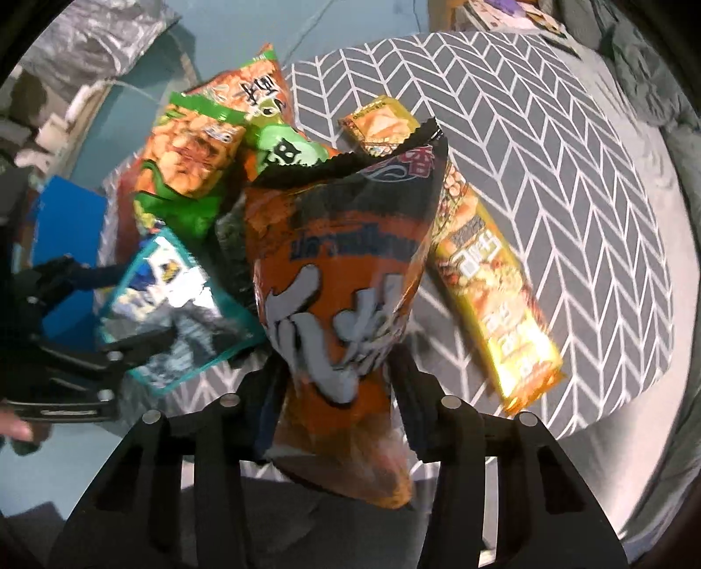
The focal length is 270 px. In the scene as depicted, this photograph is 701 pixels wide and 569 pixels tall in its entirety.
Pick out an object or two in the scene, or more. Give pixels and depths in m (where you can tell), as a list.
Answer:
- orange snack bag [342,285]: 0.071 m
- yellow packet [491,307]
- desk [548,175]: 0.129 m
- teal bag [175,307]: 0.145 m
- chevron-patterned counter [570,197]

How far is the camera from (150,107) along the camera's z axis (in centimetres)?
68.0

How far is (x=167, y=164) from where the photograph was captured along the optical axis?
4.51 inches

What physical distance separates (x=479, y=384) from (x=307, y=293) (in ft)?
0.391

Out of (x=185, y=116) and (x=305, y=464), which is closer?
(x=305, y=464)

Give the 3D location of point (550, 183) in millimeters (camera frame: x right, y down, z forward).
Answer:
(140, -67, 128)

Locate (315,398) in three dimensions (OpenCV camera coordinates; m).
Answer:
(-0.007, 0.036, 0.079)

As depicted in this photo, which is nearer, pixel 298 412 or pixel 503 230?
pixel 298 412

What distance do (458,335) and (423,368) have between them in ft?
0.088

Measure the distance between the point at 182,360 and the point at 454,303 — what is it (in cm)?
18.7

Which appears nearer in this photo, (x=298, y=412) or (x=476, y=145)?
(x=298, y=412)

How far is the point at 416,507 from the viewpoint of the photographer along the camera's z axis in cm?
12.5

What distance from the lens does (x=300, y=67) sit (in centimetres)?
19.8

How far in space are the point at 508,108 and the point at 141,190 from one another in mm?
253

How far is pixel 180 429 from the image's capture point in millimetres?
62

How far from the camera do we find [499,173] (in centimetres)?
14.0

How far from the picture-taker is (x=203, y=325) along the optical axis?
0.495 feet

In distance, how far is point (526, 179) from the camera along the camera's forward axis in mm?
134
